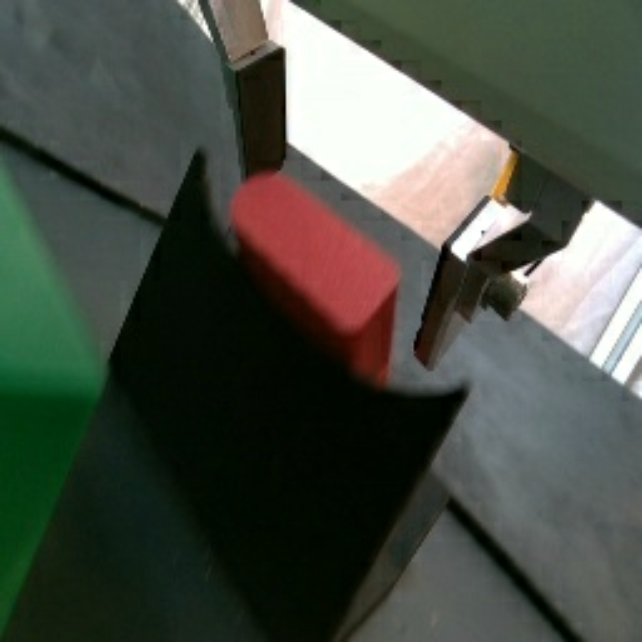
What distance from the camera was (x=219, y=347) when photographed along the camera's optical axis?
13.4 cm

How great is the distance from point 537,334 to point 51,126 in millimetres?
459

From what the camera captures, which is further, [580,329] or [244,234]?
[580,329]

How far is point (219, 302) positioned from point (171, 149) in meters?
0.322

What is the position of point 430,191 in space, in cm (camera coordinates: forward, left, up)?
(56.8, -16.9, 14.3)

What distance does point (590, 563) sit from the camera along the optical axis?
0.905 feet

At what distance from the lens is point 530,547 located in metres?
0.279

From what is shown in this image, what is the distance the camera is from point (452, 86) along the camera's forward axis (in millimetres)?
69

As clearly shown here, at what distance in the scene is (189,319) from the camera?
143mm

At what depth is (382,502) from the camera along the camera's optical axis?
0.333ft

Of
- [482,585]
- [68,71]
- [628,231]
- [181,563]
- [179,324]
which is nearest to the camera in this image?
[181,563]

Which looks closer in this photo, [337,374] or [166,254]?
[337,374]

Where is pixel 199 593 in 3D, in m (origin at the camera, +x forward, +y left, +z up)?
(0.107, 0.031, -0.056)

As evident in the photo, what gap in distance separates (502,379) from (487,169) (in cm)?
27.7

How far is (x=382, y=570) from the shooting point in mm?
157

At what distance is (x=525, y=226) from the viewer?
0.297 feet

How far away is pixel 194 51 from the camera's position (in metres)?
0.454

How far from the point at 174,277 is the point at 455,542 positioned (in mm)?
219

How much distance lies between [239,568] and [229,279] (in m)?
0.070

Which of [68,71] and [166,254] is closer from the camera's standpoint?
[166,254]

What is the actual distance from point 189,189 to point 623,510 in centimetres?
35.2

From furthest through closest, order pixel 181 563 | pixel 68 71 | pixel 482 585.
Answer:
pixel 68 71 → pixel 482 585 → pixel 181 563

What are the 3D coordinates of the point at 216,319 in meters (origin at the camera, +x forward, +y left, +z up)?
(0.136, 0.033, 0.001)
